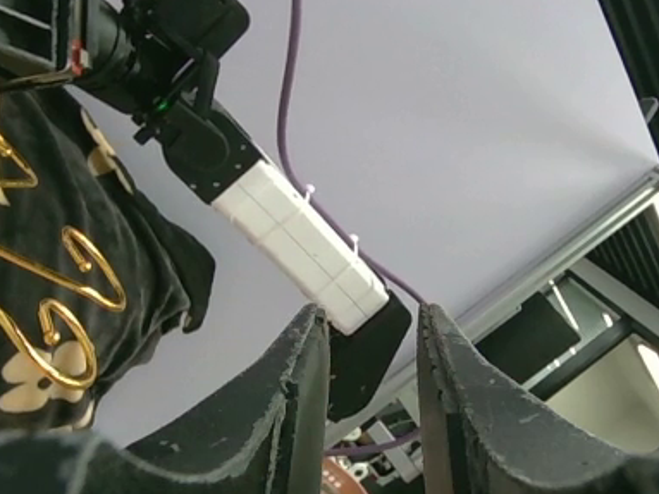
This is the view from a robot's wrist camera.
(1) Now determine: the spot at pixel (x=150, y=333) or the spot at pixel (x=611, y=367), which is farther from the camera? Answer in JSON.
Solution: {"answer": "spot at pixel (x=611, y=367)"}
(2) Depth estimate for the spot at pixel (x=572, y=259), please. Use mm. No need to be exact. Answer in JSON.
Solution: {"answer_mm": 1051}
(3) How far off is the spot at pixel (x=573, y=64) from whoever took this picture in mm? No need to be exact. Answer in JSON.
Solution: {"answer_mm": 926}
(4) What distance is the spot at pixel (x=406, y=458) from the camera at in mm? No need to be exact. Answer in JSON.
Solution: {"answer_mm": 1173}
